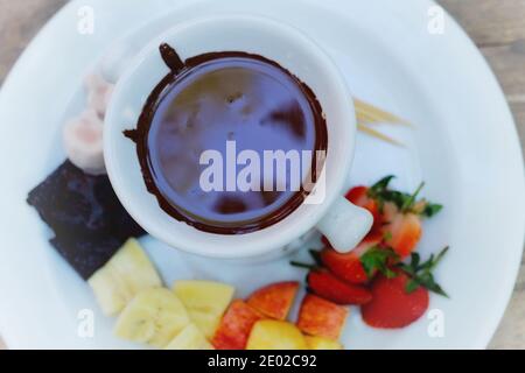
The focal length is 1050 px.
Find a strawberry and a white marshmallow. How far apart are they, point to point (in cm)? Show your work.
Strawberry: at (401, 294), depth ≈ 47.9 cm
White marshmallow: at (85, 142), depth ≈ 48.3 cm
Offset across the image ≈ 16.1 cm
Depth offset = 48.3 - 47.9 = 0.4 cm
Distance = √(offset across the image² + depth offset²) = √(16.1² + 0.4²) = 16.1 cm
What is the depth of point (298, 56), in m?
0.431
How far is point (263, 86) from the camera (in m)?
0.448
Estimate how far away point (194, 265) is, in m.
0.491
